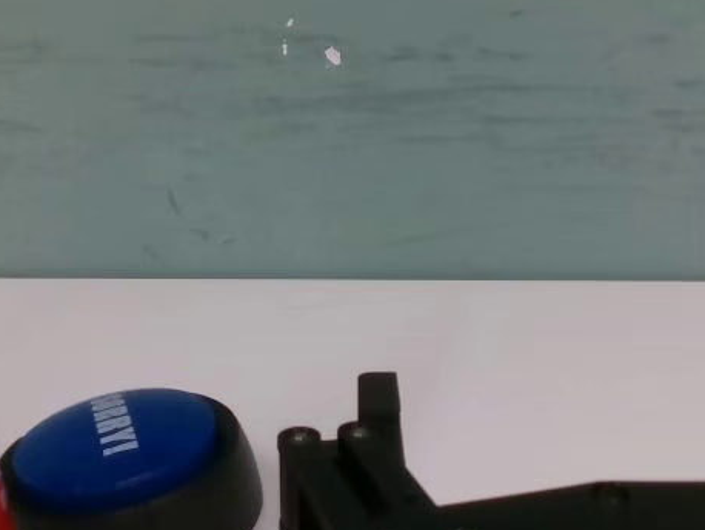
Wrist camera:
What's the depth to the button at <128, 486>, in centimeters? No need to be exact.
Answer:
Maybe 28 cm.
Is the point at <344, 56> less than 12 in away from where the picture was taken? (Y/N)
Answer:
N
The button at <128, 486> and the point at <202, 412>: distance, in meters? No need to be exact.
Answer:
Straight line: 0.04 m.
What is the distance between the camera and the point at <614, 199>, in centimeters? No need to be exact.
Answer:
Around 47 cm.
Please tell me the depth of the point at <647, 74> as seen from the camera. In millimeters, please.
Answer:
I'd estimate 444 mm.
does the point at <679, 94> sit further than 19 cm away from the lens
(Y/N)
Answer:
Y
